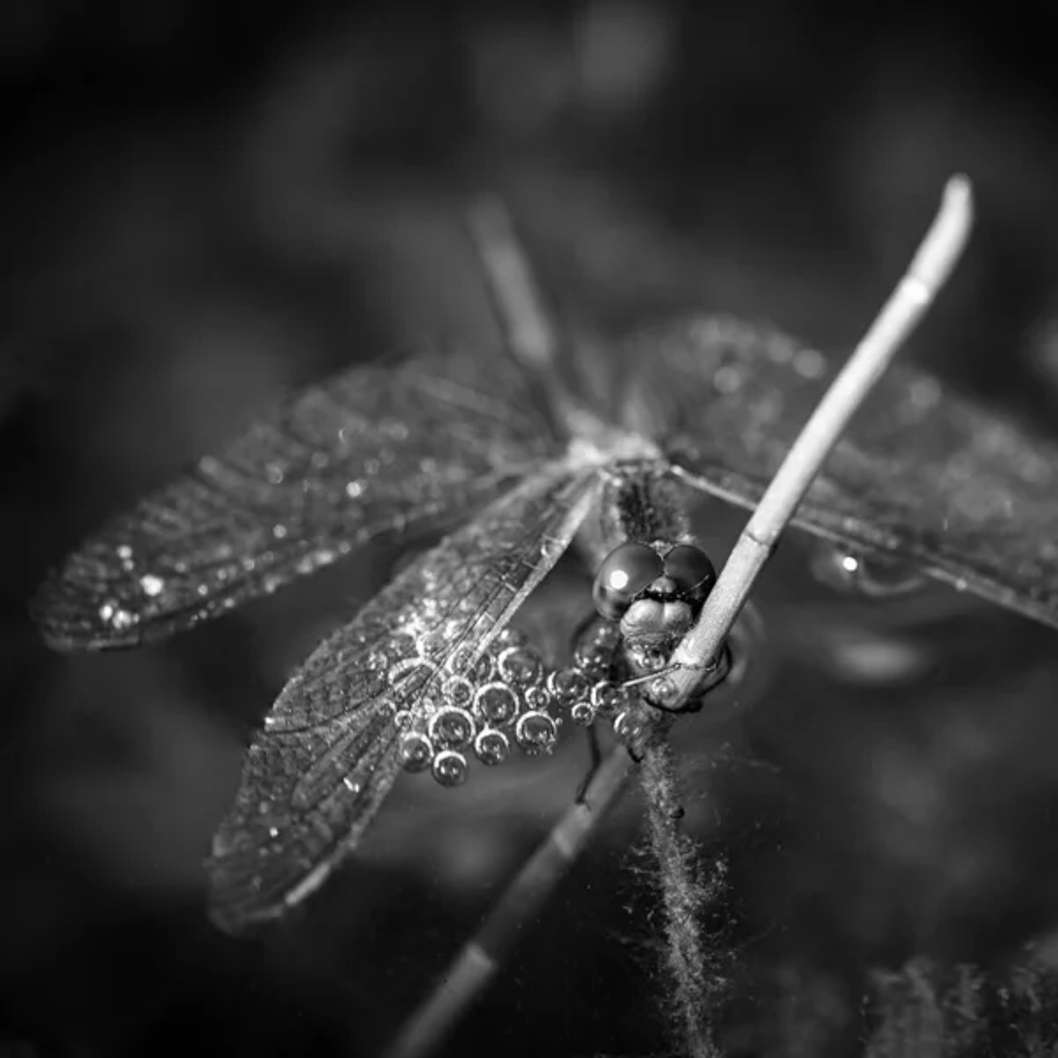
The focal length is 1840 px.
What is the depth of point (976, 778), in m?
0.093
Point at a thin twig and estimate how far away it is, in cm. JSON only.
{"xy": [822, 436], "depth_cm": 8.2}
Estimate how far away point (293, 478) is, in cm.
11.2
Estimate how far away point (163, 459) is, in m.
0.128
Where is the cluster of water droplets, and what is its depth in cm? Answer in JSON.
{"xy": [501, 700], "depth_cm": 9.0}
